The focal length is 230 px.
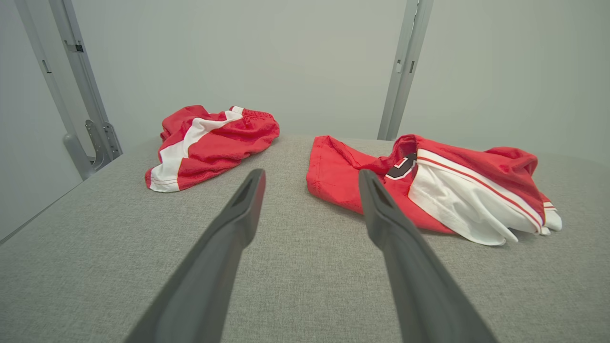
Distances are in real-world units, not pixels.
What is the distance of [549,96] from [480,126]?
212 mm

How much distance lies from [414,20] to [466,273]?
0.624 metres

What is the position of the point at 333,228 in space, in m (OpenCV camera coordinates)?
(0.033, 0.072, 0.261)

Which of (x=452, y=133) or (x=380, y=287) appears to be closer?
(x=380, y=287)

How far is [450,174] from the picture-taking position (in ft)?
0.830

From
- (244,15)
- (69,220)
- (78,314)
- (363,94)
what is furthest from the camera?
(363,94)

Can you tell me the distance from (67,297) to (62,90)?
0.748m

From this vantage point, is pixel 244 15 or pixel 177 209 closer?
pixel 177 209

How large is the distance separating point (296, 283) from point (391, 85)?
64.9 centimetres

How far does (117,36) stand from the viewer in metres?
0.609

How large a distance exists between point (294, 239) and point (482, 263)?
19.4cm

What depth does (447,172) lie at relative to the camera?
10.03 inches

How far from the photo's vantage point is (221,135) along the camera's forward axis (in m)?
0.387

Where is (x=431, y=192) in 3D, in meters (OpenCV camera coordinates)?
(0.142, 0.032, 0.259)

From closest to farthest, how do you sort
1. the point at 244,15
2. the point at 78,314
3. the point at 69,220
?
the point at 78,314 → the point at 69,220 → the point at 244,15

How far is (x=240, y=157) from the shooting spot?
1.147 ft

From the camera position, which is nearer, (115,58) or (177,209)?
(177,209)

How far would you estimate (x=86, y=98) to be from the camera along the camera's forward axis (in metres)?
0.700

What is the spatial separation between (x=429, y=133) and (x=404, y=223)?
778mm

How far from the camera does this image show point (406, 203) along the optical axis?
0.266 metres

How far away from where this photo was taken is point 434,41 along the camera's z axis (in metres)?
0.619

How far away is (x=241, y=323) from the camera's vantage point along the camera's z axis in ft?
0.587

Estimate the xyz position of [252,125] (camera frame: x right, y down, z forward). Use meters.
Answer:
(-0.095, -0.072, 0.434)
